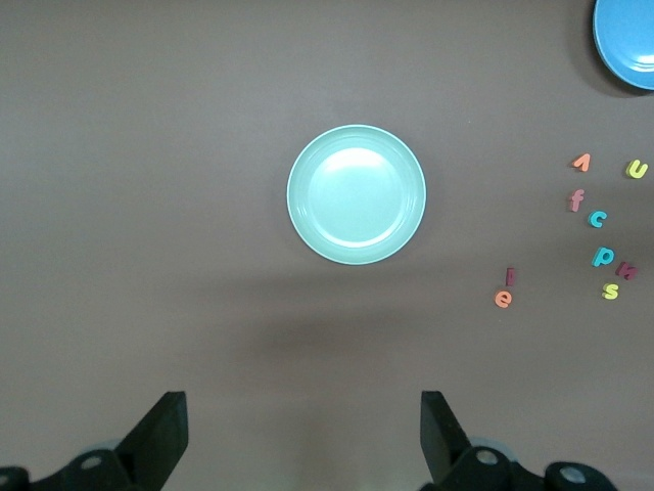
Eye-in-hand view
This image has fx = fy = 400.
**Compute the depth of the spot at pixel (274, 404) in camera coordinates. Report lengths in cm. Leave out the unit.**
64.1

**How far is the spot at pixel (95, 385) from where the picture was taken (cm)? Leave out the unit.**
63.1

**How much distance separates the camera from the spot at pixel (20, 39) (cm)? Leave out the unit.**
54.4

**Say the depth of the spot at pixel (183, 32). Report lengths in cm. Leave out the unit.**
54.6

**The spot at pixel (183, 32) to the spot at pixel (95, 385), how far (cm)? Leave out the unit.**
55.5

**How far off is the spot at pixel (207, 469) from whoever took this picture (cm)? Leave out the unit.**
65.9

